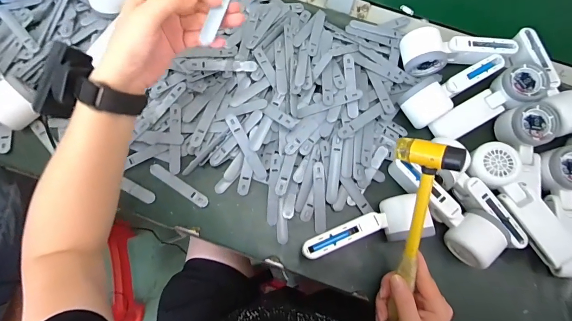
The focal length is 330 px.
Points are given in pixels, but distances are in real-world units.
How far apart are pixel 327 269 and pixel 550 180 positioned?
0.319 meters

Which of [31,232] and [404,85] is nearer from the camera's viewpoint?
[31,232]

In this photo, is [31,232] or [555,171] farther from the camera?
[555,171]

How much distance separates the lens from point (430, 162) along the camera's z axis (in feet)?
1.043

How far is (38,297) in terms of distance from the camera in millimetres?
290

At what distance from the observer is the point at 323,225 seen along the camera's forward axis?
44.0 cm

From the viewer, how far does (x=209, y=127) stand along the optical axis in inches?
17.70

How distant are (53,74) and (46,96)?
0.022 metres

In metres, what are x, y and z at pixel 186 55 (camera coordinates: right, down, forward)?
(-0.139, -0.147, 0.461)

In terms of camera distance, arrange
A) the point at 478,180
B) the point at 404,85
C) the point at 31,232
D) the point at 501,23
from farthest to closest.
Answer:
the point at 501,23, the point at 404,85, the point at 478,180, the point at 31,232

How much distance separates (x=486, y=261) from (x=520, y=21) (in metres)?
1.013

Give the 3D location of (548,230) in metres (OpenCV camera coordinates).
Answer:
(0.326, 0.087, 0.409)

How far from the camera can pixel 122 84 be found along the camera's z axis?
308 mm

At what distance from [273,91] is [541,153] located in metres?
0.381

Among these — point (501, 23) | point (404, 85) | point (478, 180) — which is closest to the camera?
point (478, 180)

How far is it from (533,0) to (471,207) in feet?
2.914

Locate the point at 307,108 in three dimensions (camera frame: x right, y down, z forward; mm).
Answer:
(30, -73, 463)

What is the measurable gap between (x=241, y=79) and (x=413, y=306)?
14.13 inches

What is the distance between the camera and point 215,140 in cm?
44.8

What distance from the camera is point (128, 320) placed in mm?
1033

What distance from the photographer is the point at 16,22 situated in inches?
19.12

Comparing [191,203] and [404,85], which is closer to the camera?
[191,203]

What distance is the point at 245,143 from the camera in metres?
0.442
